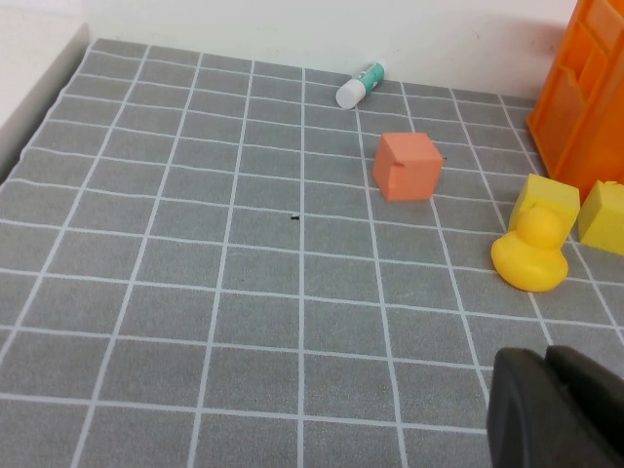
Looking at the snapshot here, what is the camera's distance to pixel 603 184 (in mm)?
431

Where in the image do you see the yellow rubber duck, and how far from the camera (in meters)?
[532, 254], 0.380 meters

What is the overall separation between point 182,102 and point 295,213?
0.558 ft

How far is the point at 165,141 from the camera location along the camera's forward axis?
18.30 inches

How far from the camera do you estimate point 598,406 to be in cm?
8.9

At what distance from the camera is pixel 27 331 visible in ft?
1.03

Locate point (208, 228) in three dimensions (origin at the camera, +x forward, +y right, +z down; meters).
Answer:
(0.394, -0.067, -0.009)

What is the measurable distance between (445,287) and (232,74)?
0.31 meters

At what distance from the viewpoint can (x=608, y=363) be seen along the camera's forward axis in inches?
13.80

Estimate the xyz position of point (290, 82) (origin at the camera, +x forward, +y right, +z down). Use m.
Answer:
(0.568, -0.018, -0.154)

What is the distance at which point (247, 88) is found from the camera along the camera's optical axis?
548 millimetres

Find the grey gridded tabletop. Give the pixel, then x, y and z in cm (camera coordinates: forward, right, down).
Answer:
(195, 292), at (35.0, -6.7, 3.0)

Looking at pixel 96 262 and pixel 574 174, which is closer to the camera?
pixel 96 262

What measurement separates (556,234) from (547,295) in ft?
0.14

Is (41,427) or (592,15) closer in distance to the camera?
(41,427)

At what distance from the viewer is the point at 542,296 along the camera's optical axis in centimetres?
38.7

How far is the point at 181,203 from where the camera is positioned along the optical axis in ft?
1.35

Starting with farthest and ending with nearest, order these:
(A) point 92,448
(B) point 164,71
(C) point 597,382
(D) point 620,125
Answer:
1. (B) point 164,71
2. (D) point 620,125
3. (A) point 92,448
4. (C) point 597,382

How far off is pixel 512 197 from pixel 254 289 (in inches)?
9.20
